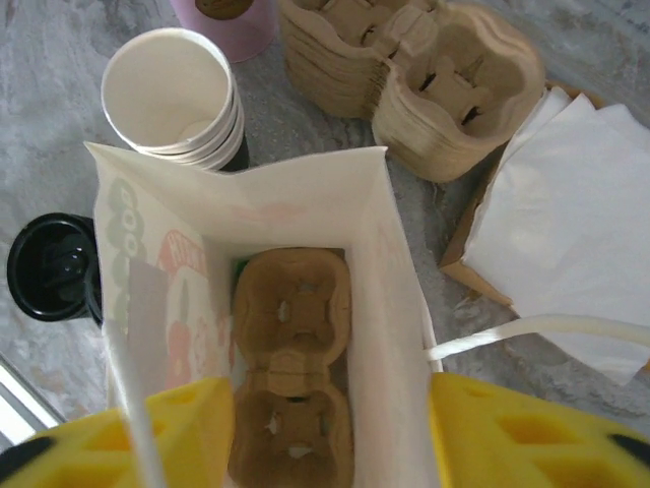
What is the lateral distance, with direction, from the gripper tips to the takeout coffee? Answer: 0.238 meters left.
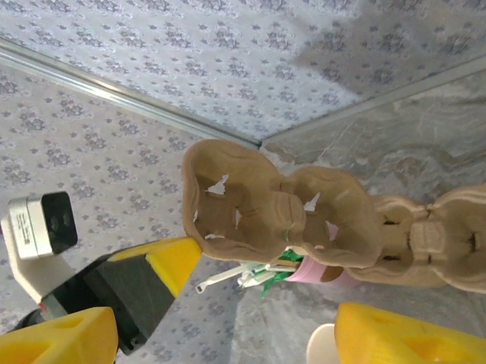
What is the lateral distance, with direction, from the gripper tips to the held carrier at pixel (246,206)? Answer: 0.020 meters right.
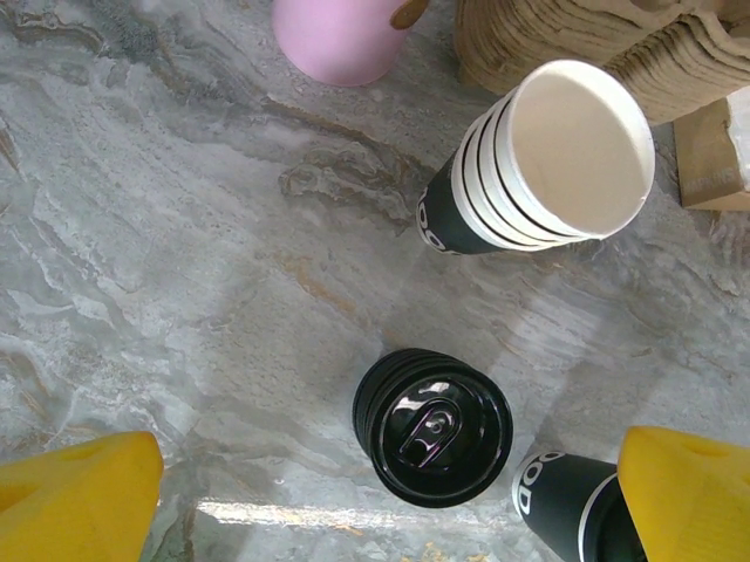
What is the lateral distance, with direction, from the gripper tips to the paper cups at pixel (564,163)? Answer: 0.111 meters right.
